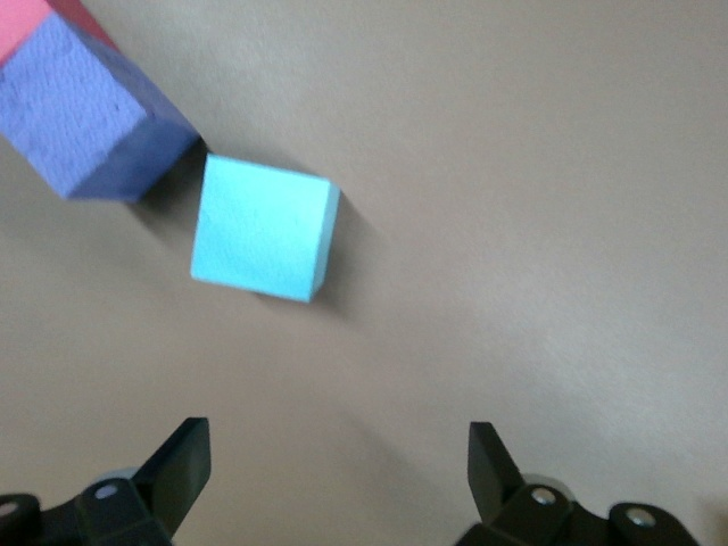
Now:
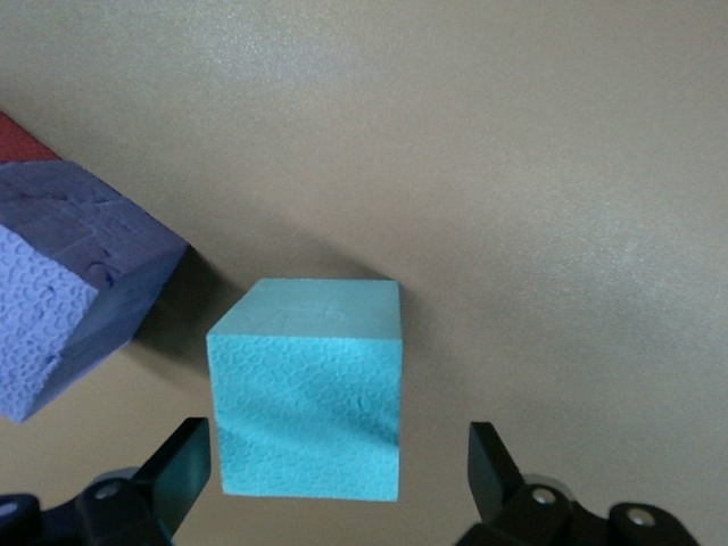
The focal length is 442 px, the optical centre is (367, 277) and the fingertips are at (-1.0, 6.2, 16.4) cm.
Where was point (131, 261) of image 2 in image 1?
[166, 117]
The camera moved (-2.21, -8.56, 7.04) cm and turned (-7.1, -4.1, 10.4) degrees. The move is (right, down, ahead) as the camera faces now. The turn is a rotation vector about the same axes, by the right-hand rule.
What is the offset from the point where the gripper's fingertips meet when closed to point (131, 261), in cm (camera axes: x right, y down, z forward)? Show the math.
Same point in image 1: (166, 117)
Lens distortion: small
With the camera's turn undone = (166, 117) rotated by (7.1, 4.1, -10.4) degrees = (164, 96)
Disparity in y = 96 - 261 = -165 px
Pixels from centre = 96 - 277 = -181 px
Depth = (focal length * move down - pixels from centre * move ahead) / disparity = (442 * (-8.56) - (-181) * 7.04) / (-165) = (-3783.52 - (-1274.24)) / (-165) = -2509.28 / (-165) = 15.2 cm
Right of the camera = (x - centre x) * depth / focal length = (131 - 367) * 15.2 / 442 = -8.1 cm
Down from the camera = (y - centre y) * depth / focal length = (261 - 277) * 15.2 / 442 = -0.6 cm
From the fingertips = (right, down, depth) - fingertips = (-8.1, -0.6, 15.2) - (-1.0, 6.2, 16.4) = (-7.1, -6.8, -1.2) cm
If I closed now, would that point be between the fingertips? no
